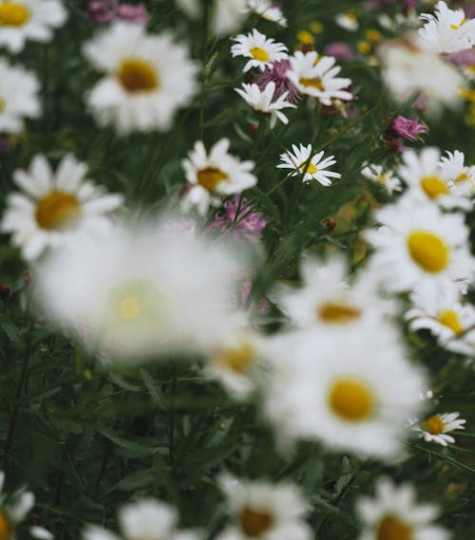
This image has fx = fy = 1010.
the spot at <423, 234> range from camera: 16.2 inches
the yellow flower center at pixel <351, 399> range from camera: 14.5 inches
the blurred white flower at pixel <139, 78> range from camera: 15.9 inches
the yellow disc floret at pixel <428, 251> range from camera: 16.2 inches
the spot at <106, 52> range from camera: 15.7 inches
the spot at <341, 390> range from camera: 14.5 inches
